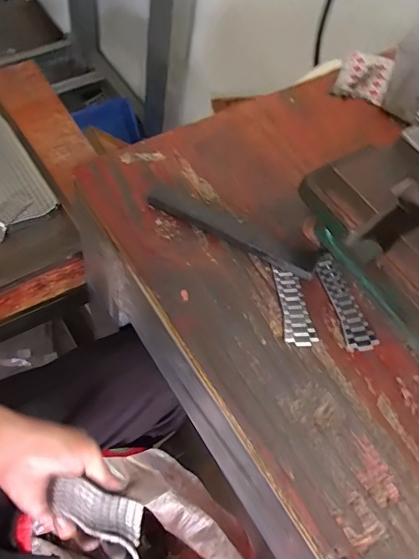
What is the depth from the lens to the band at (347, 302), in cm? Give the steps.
Edges: (320, 258), (369, 350)
True size across the line of sight ≈ 8.4 cm
Apparent size = √((369 - 320)² + (350 - 258)²) = 104 px
Focal length ≈ 440 px
Distance from the camera = focal length × true size / apparent size = 440 × 8.4 / 104 = 35.5 cm
